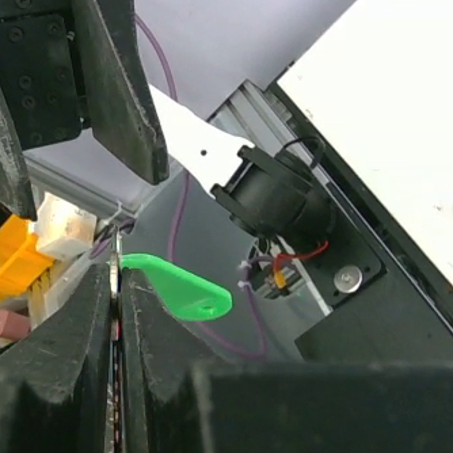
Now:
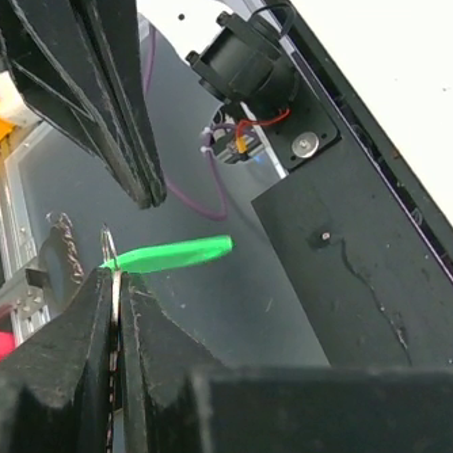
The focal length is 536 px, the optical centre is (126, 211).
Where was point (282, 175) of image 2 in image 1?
[326, 312]
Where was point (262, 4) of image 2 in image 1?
[293, 137]
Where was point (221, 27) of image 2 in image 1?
[245, 161]
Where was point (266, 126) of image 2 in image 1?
[305, 260]
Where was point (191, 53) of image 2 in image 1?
[215, 186]
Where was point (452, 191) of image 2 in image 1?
out of view
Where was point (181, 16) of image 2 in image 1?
[203, 152]
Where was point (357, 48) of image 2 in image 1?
[394, 177]
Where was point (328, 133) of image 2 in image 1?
[372, 266]
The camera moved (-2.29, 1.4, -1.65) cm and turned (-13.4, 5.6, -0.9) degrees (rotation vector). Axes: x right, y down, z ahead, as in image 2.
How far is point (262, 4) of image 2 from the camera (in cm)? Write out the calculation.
Same point in image 1: (293, 137)
Lens distortion: small
Corrected for the turn = (293, 137) rotated by (13.4, -5.6, 0.9) degrees = (247, 9)
Shift in x = 247 - 262 = -15 px
Pixels from centre = 247 - 126 = 121 px
Depth = (focal length * move right - pixels from centre * move ahead) / shift = (536 * (-2.29) - 121 * (-1.65)) / (-15) = (-1227.44 - (-199.65)) / (-15) = -1027.79 / (-15) = 68.5 cm
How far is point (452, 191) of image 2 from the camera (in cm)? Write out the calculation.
Same point in image 1: out of view, so can't triangulate
Depth by eye ≈ 47.9 cm
